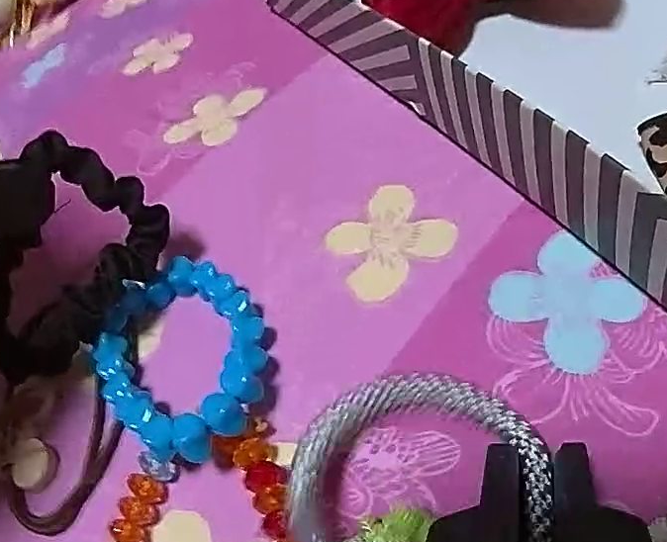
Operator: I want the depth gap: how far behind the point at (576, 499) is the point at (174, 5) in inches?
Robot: 9.7 inches
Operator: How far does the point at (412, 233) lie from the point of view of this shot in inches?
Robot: 6.7 inches
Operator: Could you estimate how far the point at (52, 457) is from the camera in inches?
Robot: 6.3 inches
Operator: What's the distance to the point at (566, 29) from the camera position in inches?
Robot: 8.5 inches
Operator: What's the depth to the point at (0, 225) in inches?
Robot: 6.0 inches
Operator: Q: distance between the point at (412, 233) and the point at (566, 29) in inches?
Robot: 4.6 inches
